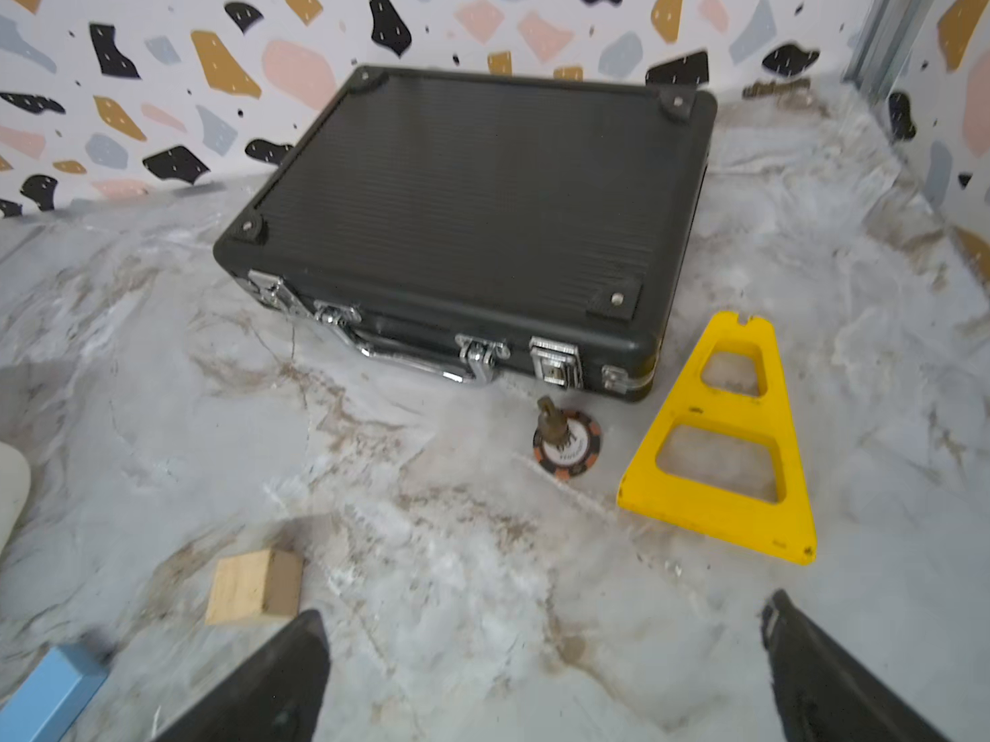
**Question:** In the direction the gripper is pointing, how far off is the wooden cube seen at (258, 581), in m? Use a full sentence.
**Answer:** Looking down the gripper's axis, the fingertips are behind the wooden cube seen at (258, 581) by 0.096 m.

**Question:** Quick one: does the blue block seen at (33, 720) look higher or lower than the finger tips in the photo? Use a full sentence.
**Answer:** In the photo, the blue block seen at (33, 720) appears lower than the finger tips.

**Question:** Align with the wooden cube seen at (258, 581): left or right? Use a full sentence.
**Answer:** To line up with the wooden cube seen at (258, 581), the gripper must shift left.

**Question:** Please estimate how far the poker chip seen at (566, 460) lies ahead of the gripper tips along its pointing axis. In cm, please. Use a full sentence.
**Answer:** Moving straight along its axis, the tool tip reaches the level of the poker chip seen at (566, 460) after 15.1 cm.

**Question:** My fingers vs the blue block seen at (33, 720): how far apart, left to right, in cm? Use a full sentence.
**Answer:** Relative to the jaws, the side-to-side position of the blue block seen at (33, 720) is 26.1 cm left.

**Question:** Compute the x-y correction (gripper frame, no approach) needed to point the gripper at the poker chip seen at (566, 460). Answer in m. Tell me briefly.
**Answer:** Move 0.008 m right and 0.070 m down.

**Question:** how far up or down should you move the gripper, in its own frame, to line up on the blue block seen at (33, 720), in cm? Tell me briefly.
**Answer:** Move 15.9 cm down.

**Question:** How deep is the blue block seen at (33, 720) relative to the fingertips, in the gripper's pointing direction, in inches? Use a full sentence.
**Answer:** In the pointing direction, the distance still to close between the jaws and the blue block seen at (33, 720) is 2.6 in.

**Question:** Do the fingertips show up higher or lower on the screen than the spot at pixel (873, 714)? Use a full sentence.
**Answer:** The fingertips are higher in the photo.

